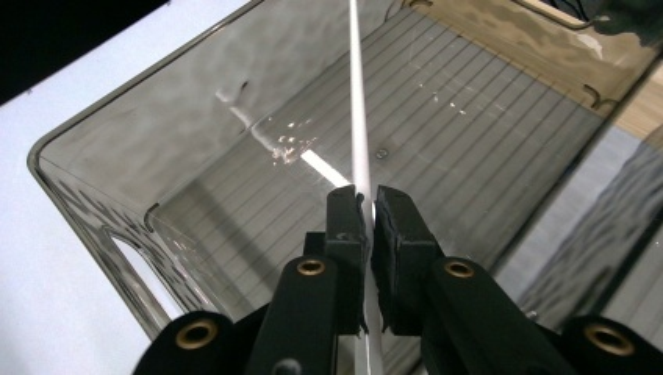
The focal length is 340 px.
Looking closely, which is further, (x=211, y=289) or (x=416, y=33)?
(x=416, y=33)

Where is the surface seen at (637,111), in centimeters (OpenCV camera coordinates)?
(18.3, -4.5, 20.1)

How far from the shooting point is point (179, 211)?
0.20 m

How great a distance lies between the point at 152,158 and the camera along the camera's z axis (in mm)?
179

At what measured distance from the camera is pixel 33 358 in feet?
0.58

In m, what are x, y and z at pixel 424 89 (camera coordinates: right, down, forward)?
(0.062, -0.064, 0.224)

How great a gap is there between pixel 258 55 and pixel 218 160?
6.9cm

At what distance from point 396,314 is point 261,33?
16.0 cm

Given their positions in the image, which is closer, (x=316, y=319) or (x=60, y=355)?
(x=316, y=319)

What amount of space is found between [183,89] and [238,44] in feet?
0.12

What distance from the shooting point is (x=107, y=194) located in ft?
0.55

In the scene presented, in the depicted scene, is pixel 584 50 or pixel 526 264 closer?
pixel 526 264

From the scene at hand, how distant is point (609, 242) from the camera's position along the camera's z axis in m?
0.18

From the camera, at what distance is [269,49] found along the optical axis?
191 mm

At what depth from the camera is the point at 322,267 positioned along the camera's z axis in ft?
0.22

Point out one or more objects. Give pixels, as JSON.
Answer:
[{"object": "thin white stick", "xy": [357, 100]}]

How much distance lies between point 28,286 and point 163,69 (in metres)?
0.15

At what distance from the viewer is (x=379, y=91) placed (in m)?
0.23
